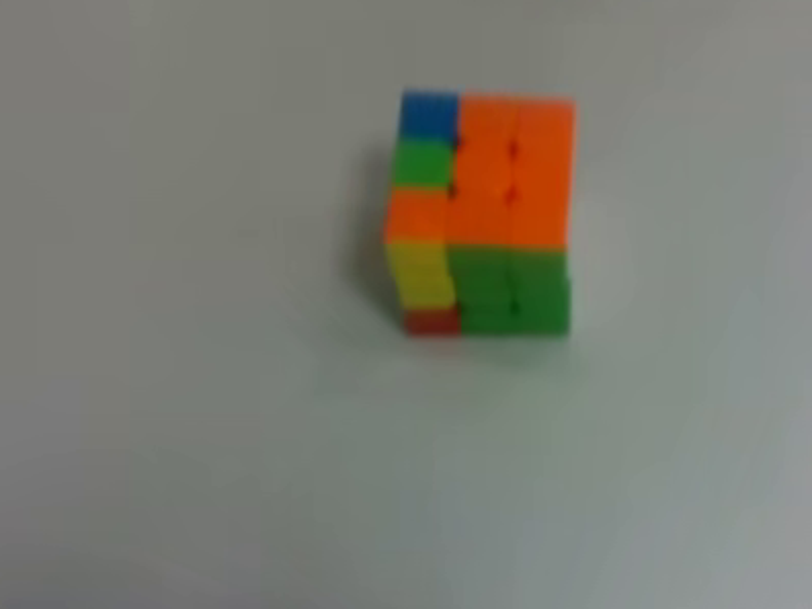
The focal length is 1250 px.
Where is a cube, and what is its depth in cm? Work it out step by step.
Pixel: (474, 234)
Endpoints: (476, 332), (482, 94)
Apparent size = √((482 - 476)² + (332 - 94)²) = 238 px
Physical size ≈ 7.5 cm
Distance from the camera = focal length · physical size / apparent size = 1250 · 7.5 / 238 = 39.4 cm
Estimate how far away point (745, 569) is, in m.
0.372
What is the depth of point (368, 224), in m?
0.428
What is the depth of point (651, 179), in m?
0.435
